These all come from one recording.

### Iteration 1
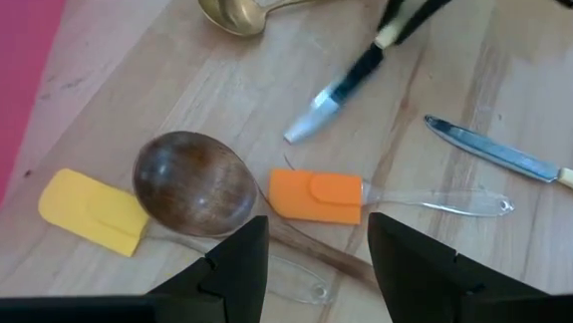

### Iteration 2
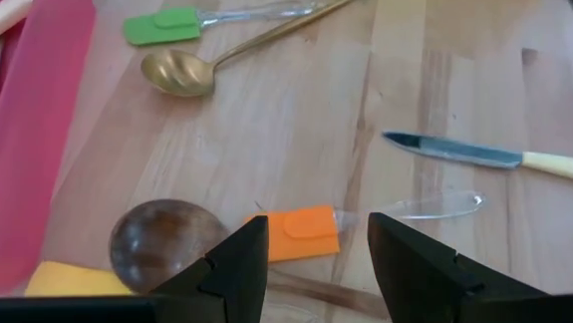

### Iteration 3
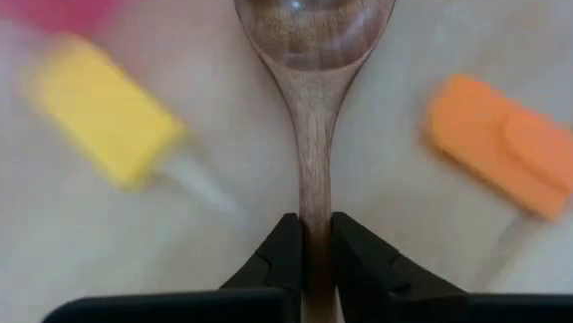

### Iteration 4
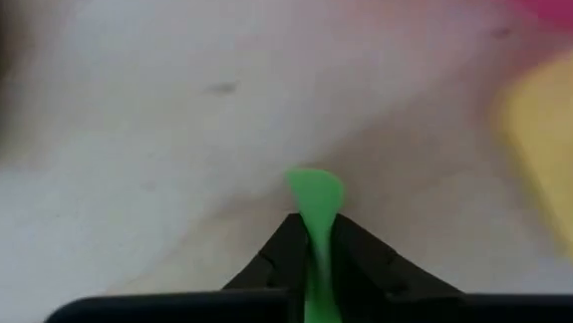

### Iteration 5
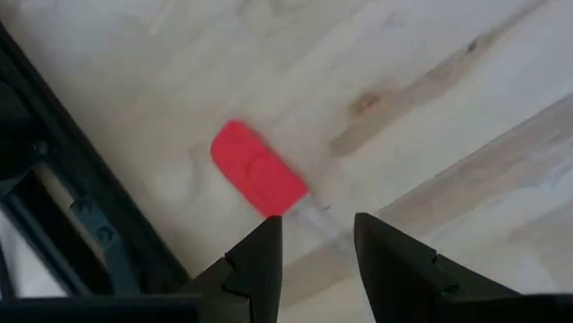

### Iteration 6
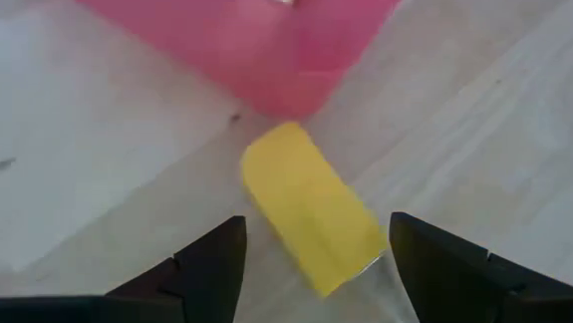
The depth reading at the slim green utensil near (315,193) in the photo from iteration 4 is 112 millimeters.
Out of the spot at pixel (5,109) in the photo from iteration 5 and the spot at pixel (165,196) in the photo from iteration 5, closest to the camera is the spot at pixel (5,109) in the photo from iteration 5.
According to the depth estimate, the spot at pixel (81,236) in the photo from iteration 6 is 111 millimeters from the camera.
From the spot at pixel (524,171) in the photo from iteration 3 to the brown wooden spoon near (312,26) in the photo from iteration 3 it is 93 millimeters.
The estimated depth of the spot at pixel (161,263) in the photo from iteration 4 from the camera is 130 millimeters.
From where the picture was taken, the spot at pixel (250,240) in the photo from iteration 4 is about 123 millimeters away.
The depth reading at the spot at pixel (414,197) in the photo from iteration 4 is 112 millimeters.
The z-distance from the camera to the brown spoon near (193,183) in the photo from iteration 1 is 180 millimeters.
